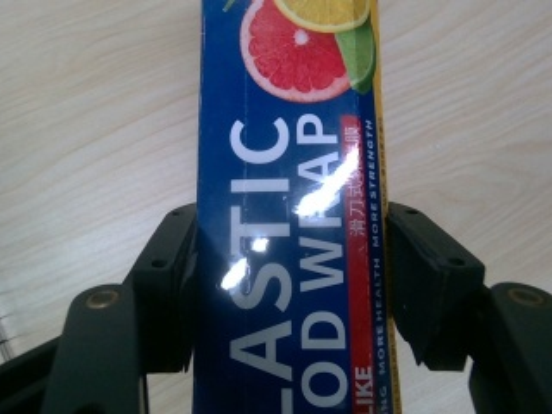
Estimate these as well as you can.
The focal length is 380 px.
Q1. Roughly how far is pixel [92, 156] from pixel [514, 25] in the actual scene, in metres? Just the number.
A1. 0.283

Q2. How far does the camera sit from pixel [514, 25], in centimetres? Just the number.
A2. 25.4

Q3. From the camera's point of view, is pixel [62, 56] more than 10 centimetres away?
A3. yes

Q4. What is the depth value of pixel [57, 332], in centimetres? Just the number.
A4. 20.3

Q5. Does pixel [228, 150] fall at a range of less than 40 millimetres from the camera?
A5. no

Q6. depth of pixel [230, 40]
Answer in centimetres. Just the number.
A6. 9.9

